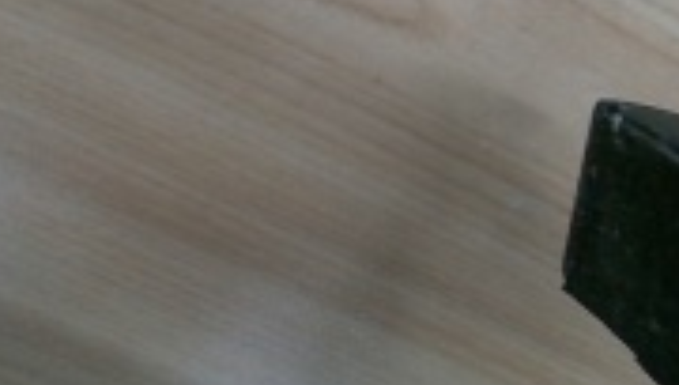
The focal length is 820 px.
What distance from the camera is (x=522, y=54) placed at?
11.2 cm

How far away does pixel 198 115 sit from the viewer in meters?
0.106

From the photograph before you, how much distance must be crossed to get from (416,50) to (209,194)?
0.033m

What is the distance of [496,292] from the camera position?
125 mm

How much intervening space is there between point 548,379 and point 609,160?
0.049 metres

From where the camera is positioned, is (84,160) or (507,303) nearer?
(84,160)

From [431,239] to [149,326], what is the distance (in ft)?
0.135

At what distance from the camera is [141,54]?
0.101 metres

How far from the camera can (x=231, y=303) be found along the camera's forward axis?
11.7 centimetres

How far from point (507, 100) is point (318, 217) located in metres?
0.029

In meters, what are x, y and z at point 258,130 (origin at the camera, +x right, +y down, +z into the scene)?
(-0.011, -0.008, 0.108)

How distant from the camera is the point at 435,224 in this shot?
0.119m

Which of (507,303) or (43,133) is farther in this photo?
(507,303)

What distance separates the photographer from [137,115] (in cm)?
10.4

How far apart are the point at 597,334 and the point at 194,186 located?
0.063 m

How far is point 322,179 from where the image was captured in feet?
0.370

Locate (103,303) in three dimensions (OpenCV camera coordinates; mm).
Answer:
(-33, 16, 113)

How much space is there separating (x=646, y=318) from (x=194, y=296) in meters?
0.055

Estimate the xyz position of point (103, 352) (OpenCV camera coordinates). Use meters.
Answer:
(-0.034, 0.023, 0.115)

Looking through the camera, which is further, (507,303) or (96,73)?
(507,303)

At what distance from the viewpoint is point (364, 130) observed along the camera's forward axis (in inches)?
4.39
